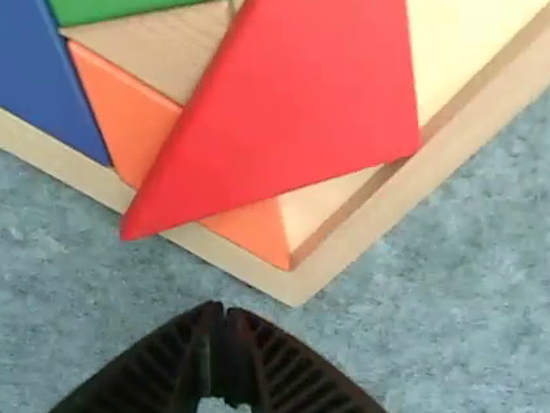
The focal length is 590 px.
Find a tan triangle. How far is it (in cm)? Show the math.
Pixel: (167, 46)
Opposite edges: (144, 13), (158, 90)
Size in the image = sqrt((158 - 144)^2 + (90 - 13)^2) = 78 px
True size: about 1.6 cm
Distance = focal length * true size / size in the image = 590 * 1.6 / 78 = 12.1 cm
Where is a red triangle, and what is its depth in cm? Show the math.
Pixel: (305, 101)
Opposite edges: (221, 46), (412, 154)
Size in the image = sqrt((412 - 221)^2 + (154 - 46)^2) = 219 px
True size: about 4.7 cm
Distance = focal length * true size / size in the image = 590 * 4.7 / 219 = 12.7 cm
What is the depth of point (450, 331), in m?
0.17
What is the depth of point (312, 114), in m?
0.12
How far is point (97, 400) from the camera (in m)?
0.09
